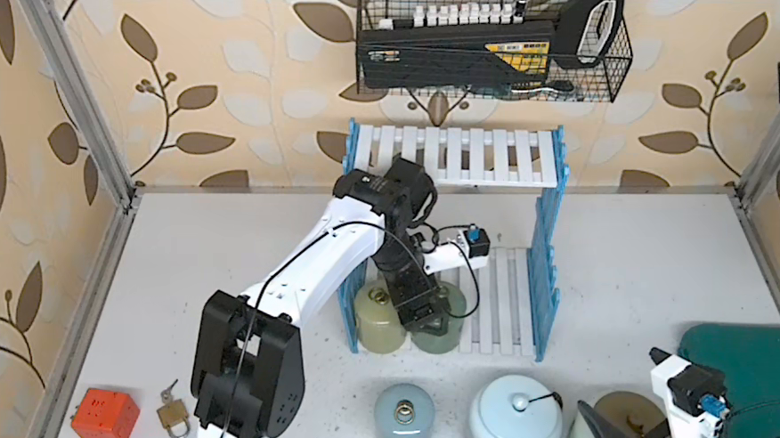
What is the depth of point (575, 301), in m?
1.08
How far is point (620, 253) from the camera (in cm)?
120.2
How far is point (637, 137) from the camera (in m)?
1.18
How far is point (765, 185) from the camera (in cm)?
122.1
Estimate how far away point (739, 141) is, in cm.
117.9
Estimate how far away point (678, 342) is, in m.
1.02
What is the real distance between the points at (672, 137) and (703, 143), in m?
0.07
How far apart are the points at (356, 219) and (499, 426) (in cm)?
33.3
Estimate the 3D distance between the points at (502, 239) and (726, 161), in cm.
45.4
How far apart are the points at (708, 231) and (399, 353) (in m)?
0.62
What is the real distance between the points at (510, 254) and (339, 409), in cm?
39.1
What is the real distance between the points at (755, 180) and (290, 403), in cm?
100.9
